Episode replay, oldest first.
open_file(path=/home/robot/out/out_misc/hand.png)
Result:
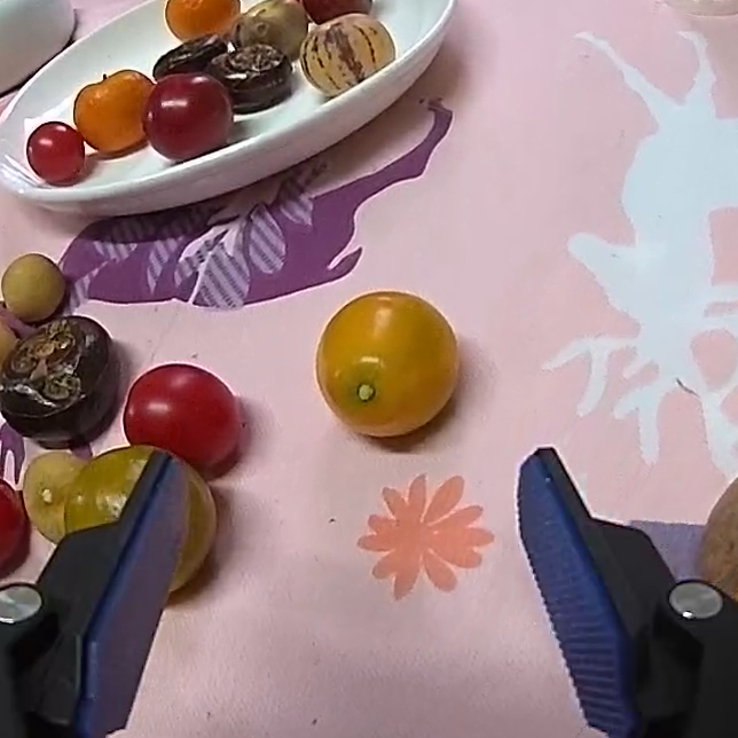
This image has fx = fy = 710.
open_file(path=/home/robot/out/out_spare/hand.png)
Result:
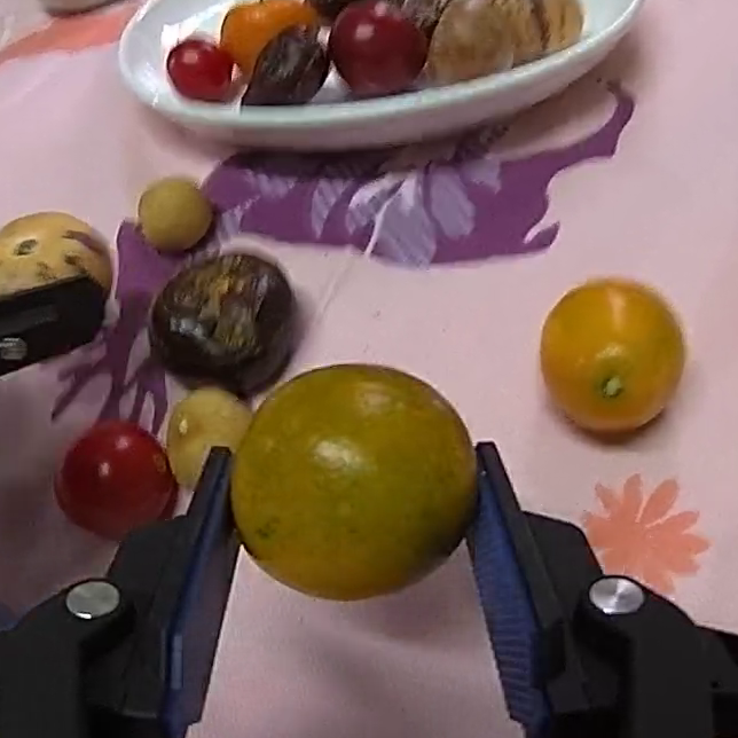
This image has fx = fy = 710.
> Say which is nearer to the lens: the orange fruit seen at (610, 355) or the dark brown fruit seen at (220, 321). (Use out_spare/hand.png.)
orange fruit
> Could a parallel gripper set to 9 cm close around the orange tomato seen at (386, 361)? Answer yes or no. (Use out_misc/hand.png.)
yes
